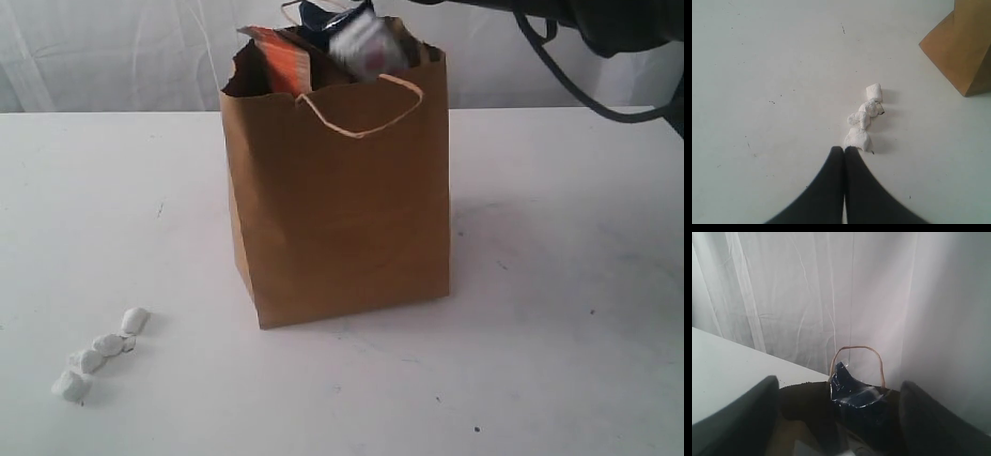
Is the dark blue packet at <853, 393> rightward of where the gripper currently is? (Y/N)
Y.
How far should I advance the hand so its fingertips are level with the dark blue packet at <853, 393>?
About 11.8 cm.
